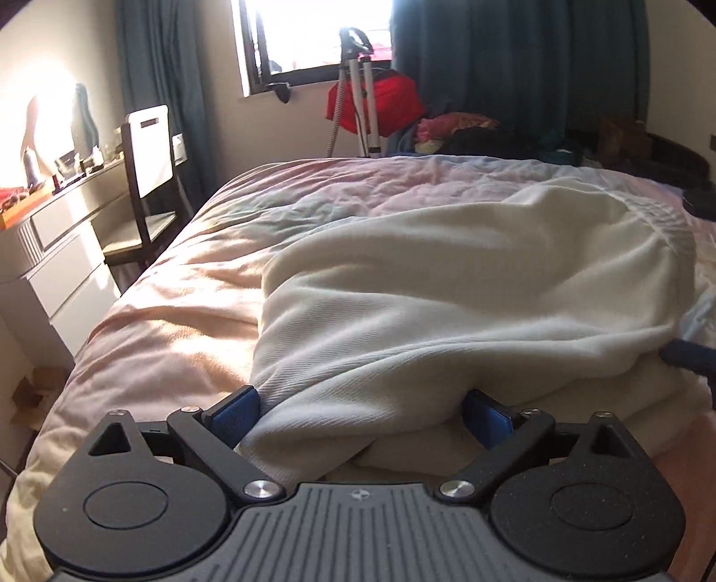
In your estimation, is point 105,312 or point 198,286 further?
point 105,312

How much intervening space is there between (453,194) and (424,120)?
3.386 ft

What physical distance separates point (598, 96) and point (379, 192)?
180.0 cm

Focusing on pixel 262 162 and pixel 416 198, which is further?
pixel 262 162

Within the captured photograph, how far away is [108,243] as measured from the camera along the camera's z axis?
1183 mm

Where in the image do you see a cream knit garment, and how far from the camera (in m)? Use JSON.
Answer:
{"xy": [470, 287], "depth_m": 0.195}

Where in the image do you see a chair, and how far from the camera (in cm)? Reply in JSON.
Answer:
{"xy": [148, 179], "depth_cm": 107.2}

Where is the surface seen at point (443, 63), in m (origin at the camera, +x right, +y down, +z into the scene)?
(0.395, -1.199, 1.244)

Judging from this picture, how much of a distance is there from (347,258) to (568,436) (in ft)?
0.54

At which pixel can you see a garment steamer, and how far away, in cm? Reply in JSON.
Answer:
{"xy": [363, 90], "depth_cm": 101.8}

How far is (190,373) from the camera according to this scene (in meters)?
0.24

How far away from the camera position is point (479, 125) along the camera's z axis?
1.26 m

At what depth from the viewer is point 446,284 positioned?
198 millimetres

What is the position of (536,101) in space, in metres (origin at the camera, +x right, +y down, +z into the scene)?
(0.921, -1.110, 1.314)

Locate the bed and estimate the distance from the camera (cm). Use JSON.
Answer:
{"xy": [179, 287], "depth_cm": 34.7}

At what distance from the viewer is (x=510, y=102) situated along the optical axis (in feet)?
4.42

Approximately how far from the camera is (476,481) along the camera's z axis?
0.207ft

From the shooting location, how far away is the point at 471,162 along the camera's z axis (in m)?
0.65

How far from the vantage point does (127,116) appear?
834 millimetres

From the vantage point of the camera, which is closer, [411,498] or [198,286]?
[411,498]

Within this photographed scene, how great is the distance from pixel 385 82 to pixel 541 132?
91.2 centimetres
